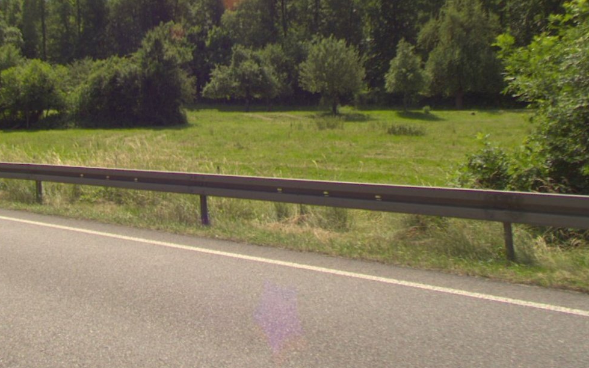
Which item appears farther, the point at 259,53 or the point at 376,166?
the point at 259,53

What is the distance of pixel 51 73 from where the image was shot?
164ft

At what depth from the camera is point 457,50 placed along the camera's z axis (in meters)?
69.2

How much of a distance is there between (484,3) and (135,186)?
82.5m

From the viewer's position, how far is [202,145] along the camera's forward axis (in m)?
34.8

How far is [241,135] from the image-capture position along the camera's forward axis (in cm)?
4213

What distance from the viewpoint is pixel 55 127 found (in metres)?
49.1

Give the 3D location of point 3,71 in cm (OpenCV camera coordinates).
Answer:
(-2655, -989, 5095)

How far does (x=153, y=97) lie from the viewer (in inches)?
1983

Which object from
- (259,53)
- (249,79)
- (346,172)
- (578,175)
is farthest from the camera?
(259,53)

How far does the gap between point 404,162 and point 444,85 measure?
4808 centimetres

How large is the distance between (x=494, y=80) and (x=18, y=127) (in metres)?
51.0

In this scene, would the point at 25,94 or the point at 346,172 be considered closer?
the point at 346,172

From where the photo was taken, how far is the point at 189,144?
117ft

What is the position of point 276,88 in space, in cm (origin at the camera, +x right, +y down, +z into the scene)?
(-218, -1106, 7161)

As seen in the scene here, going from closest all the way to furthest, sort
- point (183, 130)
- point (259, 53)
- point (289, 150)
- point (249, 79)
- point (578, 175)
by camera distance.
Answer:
point (578, 175) < point (289, 150) < point (183, 130) < point (249, 79) < point (259, 53)

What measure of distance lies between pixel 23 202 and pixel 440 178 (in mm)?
17905

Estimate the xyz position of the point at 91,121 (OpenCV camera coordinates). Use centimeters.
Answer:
(-1731, -508, 4936)

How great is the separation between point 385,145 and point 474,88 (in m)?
37.7

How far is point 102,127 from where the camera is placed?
4894 centimetres

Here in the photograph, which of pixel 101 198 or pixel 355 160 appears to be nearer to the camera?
pixel 101 198

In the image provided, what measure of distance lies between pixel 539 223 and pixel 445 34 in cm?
7000

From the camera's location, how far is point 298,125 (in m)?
52.2
